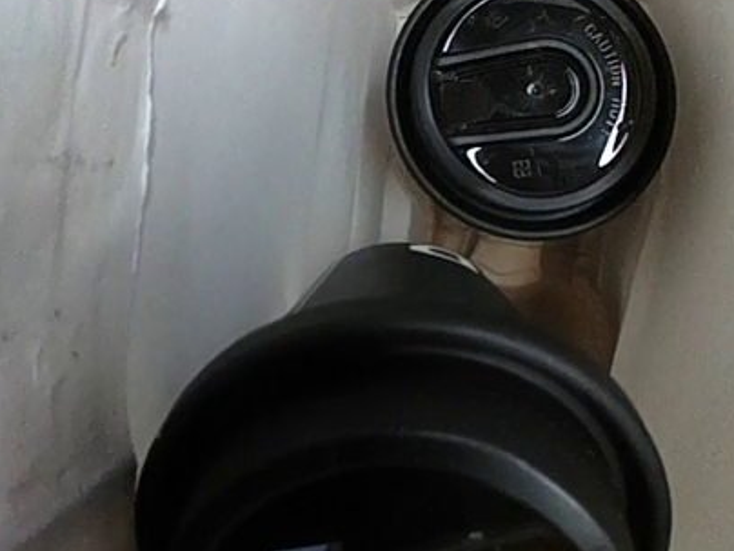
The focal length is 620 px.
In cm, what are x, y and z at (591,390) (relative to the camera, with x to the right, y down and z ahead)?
(3.0, 1.5, 8.0)

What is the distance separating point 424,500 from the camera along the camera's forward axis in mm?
72

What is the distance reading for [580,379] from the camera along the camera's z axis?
8.0 cm

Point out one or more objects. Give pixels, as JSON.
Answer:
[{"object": "brown paper bag", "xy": [42, 220]}]

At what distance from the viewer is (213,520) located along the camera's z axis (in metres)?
0.072

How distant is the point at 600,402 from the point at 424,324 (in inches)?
1.05

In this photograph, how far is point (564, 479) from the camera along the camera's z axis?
6.8 centimetres

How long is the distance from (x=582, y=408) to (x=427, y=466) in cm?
2.6

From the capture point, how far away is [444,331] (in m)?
0.080

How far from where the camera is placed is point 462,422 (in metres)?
0.070

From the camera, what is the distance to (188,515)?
0.074 m

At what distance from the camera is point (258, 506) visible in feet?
0.236

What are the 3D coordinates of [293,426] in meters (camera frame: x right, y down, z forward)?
(-0.009, 0.018, 0.074)
